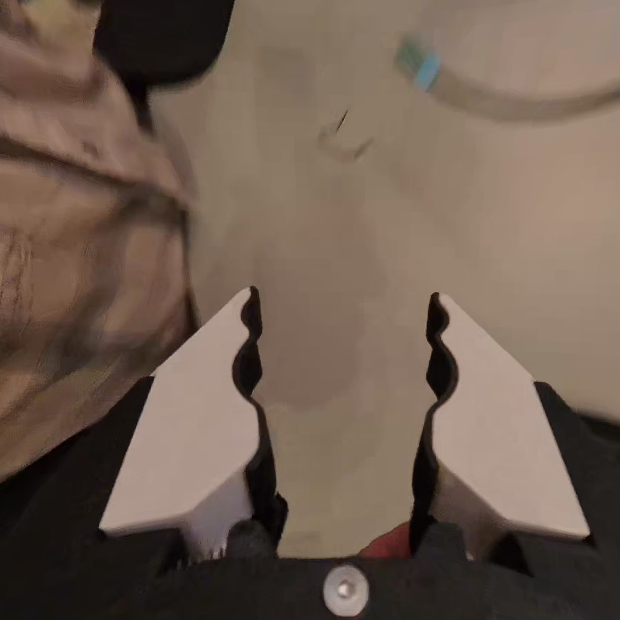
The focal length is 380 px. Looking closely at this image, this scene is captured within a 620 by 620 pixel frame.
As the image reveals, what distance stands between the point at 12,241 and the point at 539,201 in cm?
33.3

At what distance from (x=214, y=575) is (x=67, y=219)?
0.228m

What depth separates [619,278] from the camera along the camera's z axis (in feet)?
0.822

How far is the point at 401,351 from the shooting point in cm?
26.7

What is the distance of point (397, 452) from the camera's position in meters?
0.246

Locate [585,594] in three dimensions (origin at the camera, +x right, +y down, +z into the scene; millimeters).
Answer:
(39, 40, 47)

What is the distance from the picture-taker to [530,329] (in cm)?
25.3

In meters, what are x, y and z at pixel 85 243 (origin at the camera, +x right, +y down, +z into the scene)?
(-0.126, -0.037, 0.235)

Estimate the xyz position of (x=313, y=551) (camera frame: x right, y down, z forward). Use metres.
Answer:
(0.004, 0.157, 0.237)

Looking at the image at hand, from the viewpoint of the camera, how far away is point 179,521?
0.203ft

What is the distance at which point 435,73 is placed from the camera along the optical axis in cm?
33.3

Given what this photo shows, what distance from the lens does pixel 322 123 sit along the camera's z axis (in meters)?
0.341

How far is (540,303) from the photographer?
0.843 feet

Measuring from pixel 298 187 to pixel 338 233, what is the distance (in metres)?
0.056

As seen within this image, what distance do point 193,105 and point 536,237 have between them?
324 mm

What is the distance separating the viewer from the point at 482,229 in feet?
0.926
